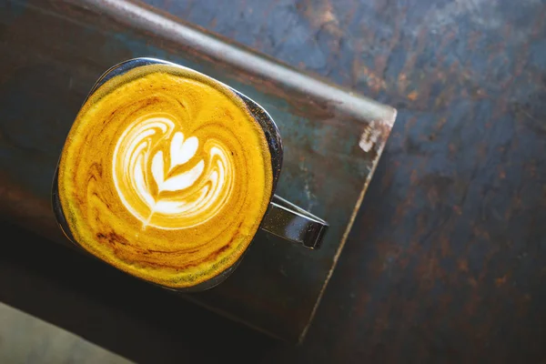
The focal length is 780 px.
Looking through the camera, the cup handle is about 331 mm away.
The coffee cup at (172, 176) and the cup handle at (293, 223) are 55 mm apart.
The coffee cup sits 329 mm from the camera.
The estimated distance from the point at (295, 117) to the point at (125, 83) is 95 mm.
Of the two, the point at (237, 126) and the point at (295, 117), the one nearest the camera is the point at (237, 126).
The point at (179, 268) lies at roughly 332 mm from the camera.
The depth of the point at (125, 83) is 329 mm.
